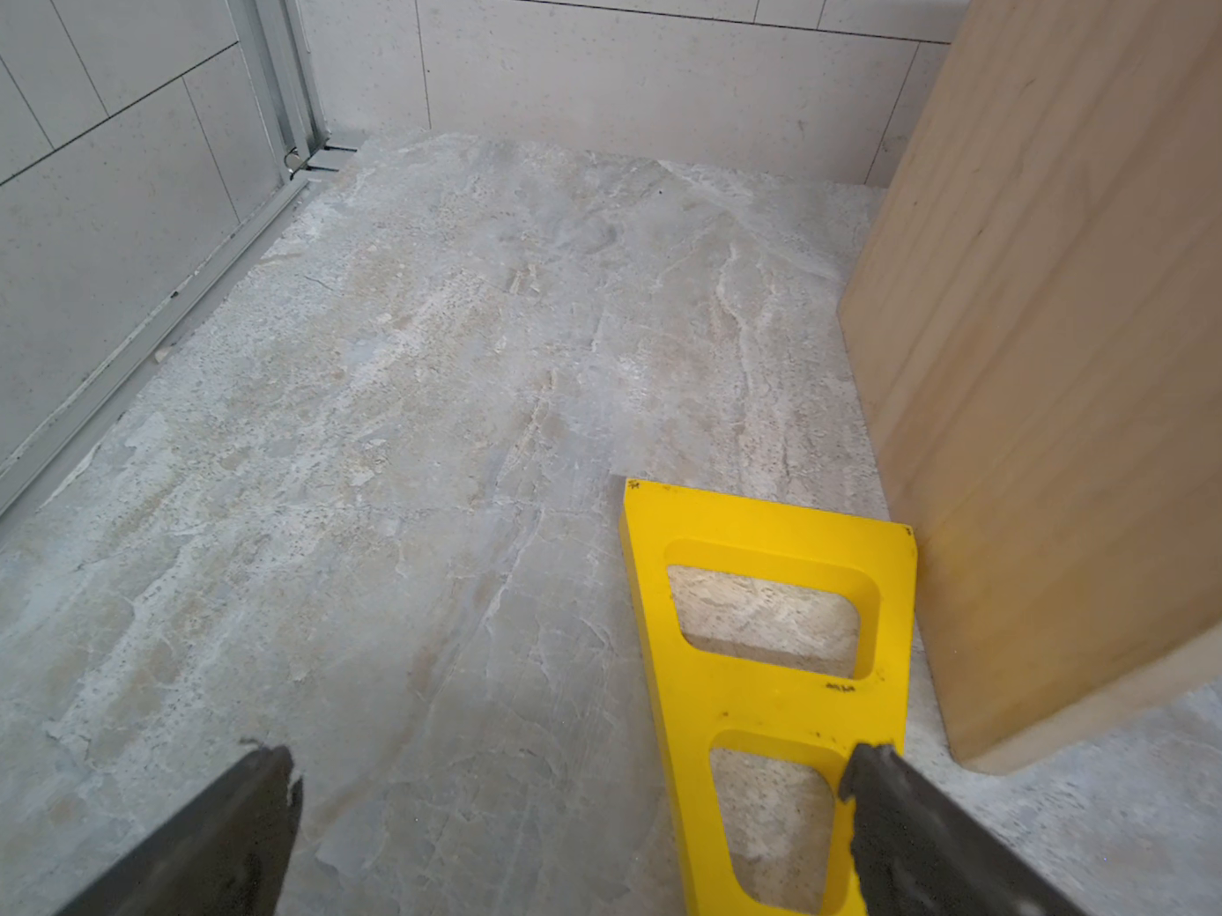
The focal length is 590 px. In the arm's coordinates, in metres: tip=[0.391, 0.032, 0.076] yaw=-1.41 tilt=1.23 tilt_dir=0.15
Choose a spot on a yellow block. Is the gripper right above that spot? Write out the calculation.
Yellow block: at (723, 702)
Going straight down, the gripper lands at: (563, 864)
Offset right in the image ≈ 0.041 m
Offset up in the image ≈ 0.031 m
Image right, in the arm's axes = (cos(yaw), sin(yaw)) = (cos(-1.41), sin(-1.41)) = (0.160, -0.987)
Image up, in the arm's axes = (-sin(yaw), cos(yaw)) = (0.987, 0.160)
Move = offset right · image right + offset up · image up = 0.041 · (0.160, -0.987) + 0.031 · (0.987, 0.160) = (0.037, -0.036) m
Goal = tip + move = (0.391, 0.032) + (0.037, -0.036) = (0.428, -0.004) m
Length of the move = √(0.037² + (-0.036)²) = 0.052 m
Lined up (within 0.02 m)? 0.052 ≥ 0.02, so no
